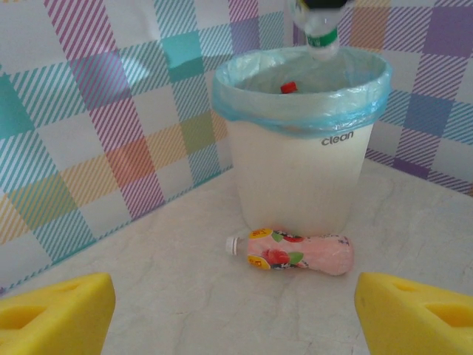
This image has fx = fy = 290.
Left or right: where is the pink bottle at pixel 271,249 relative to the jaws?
To bring the tool in line with the pink bottle at pixel 271,249, nudge it right.
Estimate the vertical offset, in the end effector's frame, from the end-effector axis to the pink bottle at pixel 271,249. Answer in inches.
In the gripper's own frame, the vertical correction needed to align with the pink bottle at pixel 271,249 is 9.4 in down.
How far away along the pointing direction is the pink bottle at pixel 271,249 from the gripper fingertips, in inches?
Along where the gripper points, the separation between its tips and the pink bottle at pixel 271,249 is 12.0 in.
